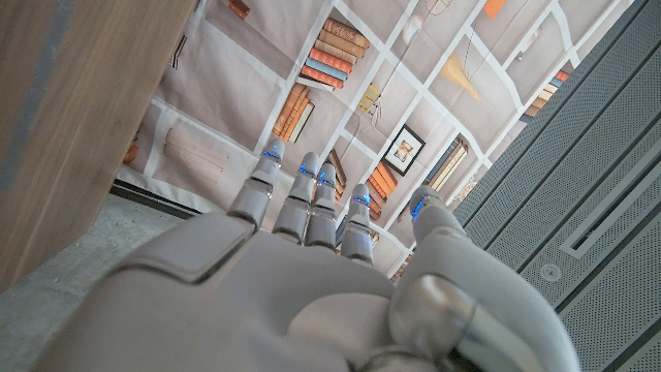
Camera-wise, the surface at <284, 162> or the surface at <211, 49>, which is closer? the surface at <211, 49>
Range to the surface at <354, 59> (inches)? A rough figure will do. approximately 21 in
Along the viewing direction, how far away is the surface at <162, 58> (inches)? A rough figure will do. approximately 17 in
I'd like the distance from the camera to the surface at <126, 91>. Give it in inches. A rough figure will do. approximately 15 in
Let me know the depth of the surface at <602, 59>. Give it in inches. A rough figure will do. approximately 50 in
